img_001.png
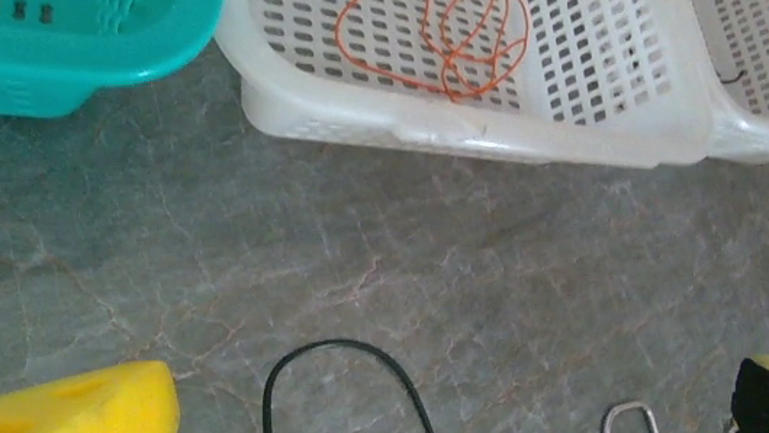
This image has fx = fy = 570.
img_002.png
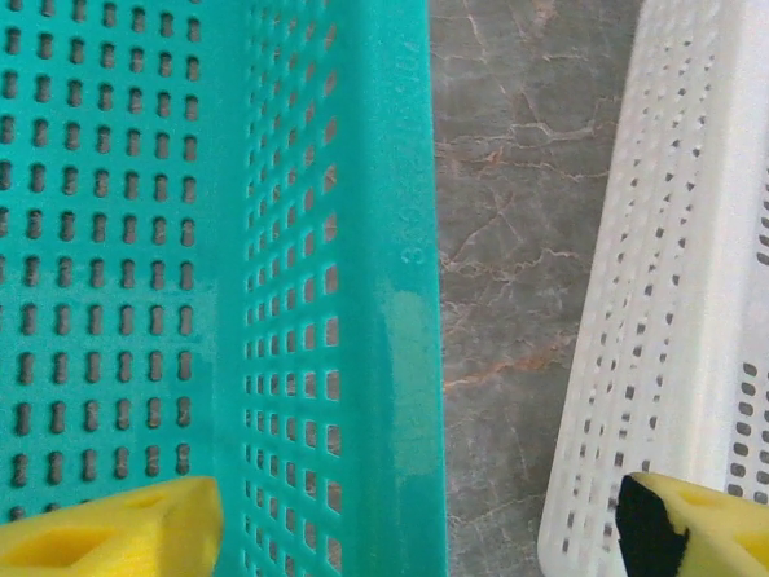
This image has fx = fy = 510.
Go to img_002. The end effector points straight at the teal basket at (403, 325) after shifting 0.1 in left and 1.3 in up.
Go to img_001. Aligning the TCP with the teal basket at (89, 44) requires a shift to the left.
